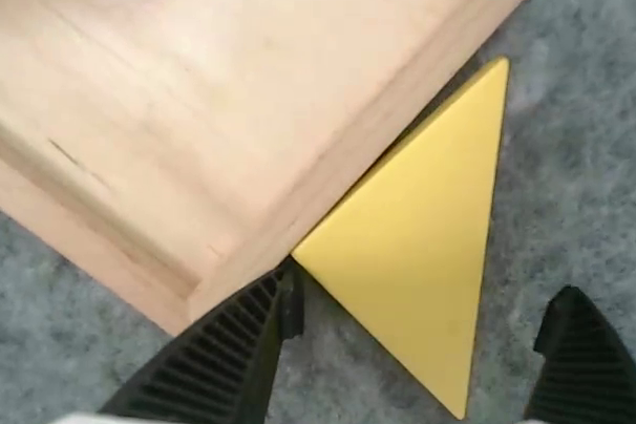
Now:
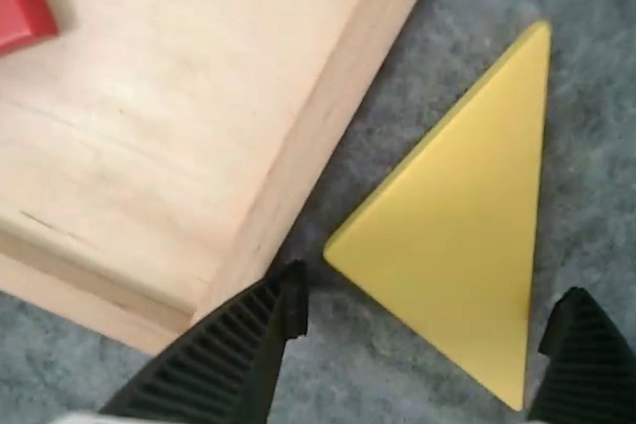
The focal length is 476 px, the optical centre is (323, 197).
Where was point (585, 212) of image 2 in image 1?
[552, 238]
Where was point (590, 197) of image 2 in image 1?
[559, 226]
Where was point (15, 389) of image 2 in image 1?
out of view
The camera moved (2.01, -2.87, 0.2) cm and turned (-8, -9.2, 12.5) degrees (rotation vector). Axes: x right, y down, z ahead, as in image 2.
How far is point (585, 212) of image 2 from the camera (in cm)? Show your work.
Match in image 1: (552, 238)
Lens distortion: small
Without the rotation = (552, 238) rotated by (8, 9.2, -12.5) degrees = (652, 108)
Disparity in y = 108 - 212 = -104 px
Pixels from centre = 108 - 197 = -89 px
Depth = (focal length * move down - pixels from centre * move ahead) / disparity = (476 * (-2.87) - (-89) * 0.2) / (-104) = (-1366.12 - (-17.8)) / (-104) = -1348.32 / (-104) = 13.0 cm
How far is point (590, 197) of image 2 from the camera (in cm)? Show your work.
Match in image 1: (559, 226)
Lens distortion: small
Without the rotation = (559, 226) rotated by (8, 9.2, -12.5) degrees = (659, 93)
Disparity in y = 93 - 197 = -104 px
Pixels from centre = 93 - 197 = -104 px
Depth = (focal length * move down - pixels from centre * move ahead) / disparity = (476 * (-2.87) - (-104) * 0.2) / (-104) = (-1366.12 - (-20.8)) / (-104) = -1345.32 / (-104) = 12.9 cm
